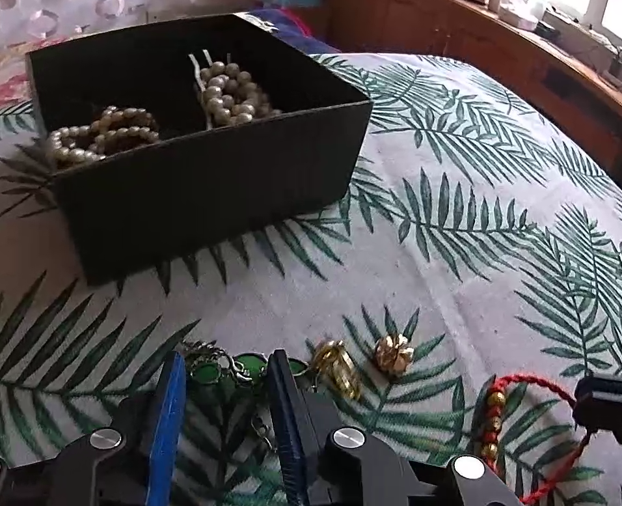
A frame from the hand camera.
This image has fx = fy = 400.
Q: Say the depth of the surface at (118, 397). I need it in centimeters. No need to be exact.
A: Approximately 11 cm.
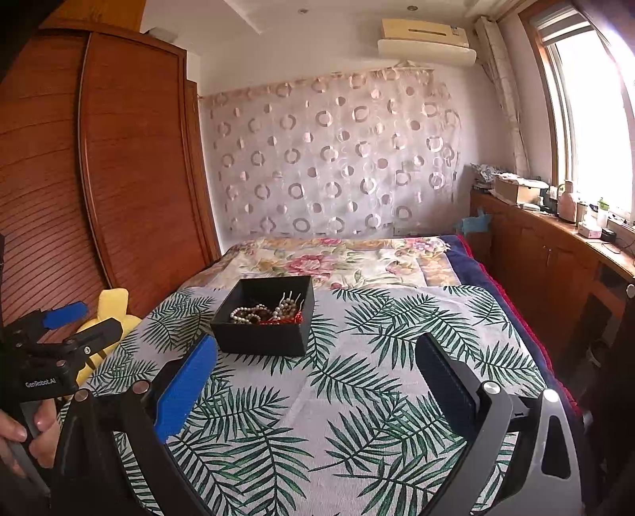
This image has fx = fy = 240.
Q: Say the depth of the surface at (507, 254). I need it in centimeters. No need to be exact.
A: Approximately 131 cm.
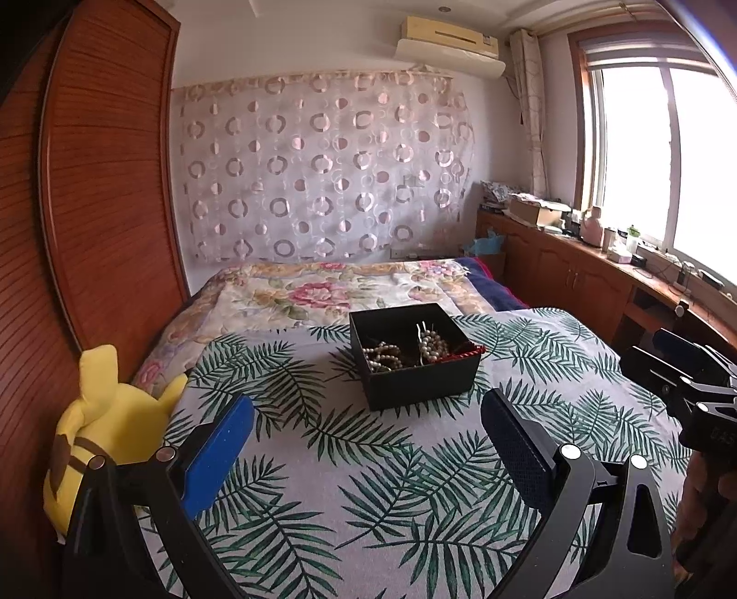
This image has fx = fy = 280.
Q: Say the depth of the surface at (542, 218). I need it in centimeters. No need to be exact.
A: Approximately 151 cm.
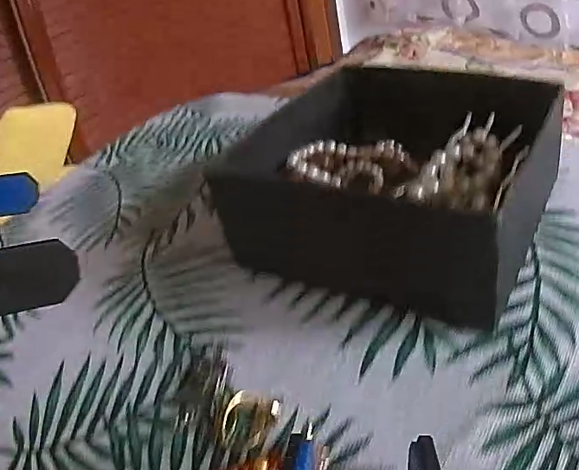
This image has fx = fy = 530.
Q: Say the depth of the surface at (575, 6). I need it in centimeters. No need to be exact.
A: Approximately 165 cm.
